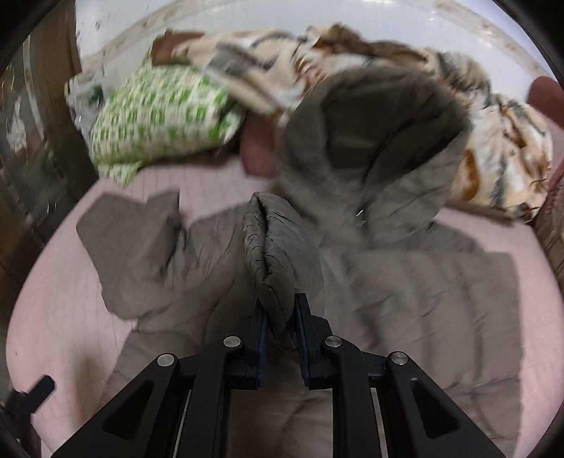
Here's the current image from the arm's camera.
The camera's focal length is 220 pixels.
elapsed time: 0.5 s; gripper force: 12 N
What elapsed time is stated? 0.5 s.
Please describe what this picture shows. A grey-brown garment, which appears to be a hooded jacket, lies spread out on a pale pink surface, with patterned fabric items behind it and dark gripper fingers in the foreground.
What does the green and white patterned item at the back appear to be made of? Fabric.
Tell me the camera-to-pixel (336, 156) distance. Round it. 30 cm.
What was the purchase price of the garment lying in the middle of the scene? The photo cannot show its price.
